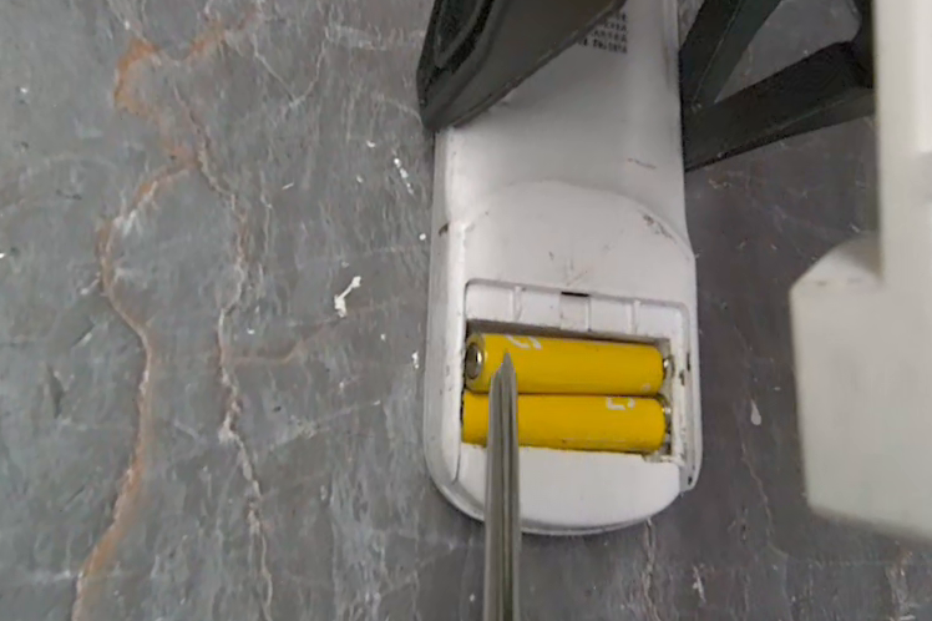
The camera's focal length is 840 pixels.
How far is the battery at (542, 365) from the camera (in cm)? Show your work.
Actual size ≈ 4.1 cm
Opposite edges: (465, 361), (664, 373)
Apparent size = sqrt((664 - 465)^2 + (373 - 361)^2) = 199 px
Depth = focal length * actual size / apparent size = 840 * 4.1 / 199 = 17.3 cm
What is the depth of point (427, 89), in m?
0.17
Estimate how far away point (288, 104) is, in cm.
17.1
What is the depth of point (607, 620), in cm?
17.5
